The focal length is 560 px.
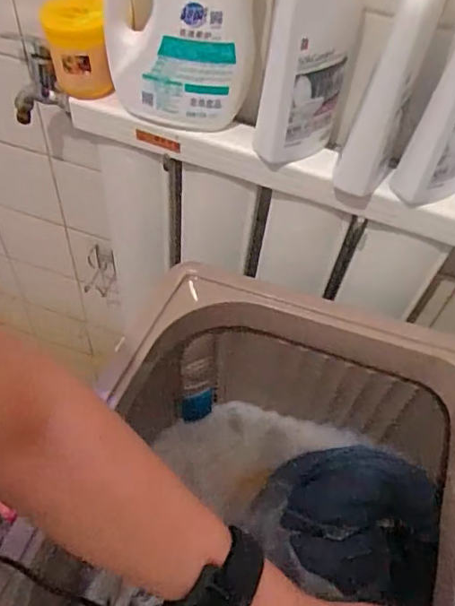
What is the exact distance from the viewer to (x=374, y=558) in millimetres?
747

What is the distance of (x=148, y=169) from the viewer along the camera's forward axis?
2.568ft

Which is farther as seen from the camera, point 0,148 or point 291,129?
point 0,148

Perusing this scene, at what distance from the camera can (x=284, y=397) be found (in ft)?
2.82

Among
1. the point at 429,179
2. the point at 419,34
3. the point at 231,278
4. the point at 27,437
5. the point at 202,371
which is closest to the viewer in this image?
the point at 27,437

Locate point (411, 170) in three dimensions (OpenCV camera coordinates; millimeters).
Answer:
(183, -132, 563)

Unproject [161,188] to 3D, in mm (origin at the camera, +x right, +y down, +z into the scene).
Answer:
(-96, -165, 804)

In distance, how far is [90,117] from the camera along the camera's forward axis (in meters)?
0.68

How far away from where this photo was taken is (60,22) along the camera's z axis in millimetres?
615

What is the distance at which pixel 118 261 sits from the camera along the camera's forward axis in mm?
1029

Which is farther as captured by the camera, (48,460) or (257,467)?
(257,467)

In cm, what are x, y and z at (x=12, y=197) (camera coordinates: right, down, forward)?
(-39.4, -19.3, 101.1)

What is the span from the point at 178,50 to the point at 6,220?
0.64 metres

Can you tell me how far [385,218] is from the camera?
0.62 meters

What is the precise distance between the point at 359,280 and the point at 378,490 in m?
0.30

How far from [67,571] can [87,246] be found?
552 mm

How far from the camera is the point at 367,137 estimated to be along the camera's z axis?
21.27 inches

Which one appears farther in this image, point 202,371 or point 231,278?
point 202,371

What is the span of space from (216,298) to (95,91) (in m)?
0.28

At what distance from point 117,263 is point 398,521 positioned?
634mm

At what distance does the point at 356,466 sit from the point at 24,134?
2.338 ft

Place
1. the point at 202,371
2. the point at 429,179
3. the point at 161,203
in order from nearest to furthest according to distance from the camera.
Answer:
the point at 429,179 < the point at 202,371 < the point at 161,203

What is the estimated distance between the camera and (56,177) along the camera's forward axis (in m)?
0.92
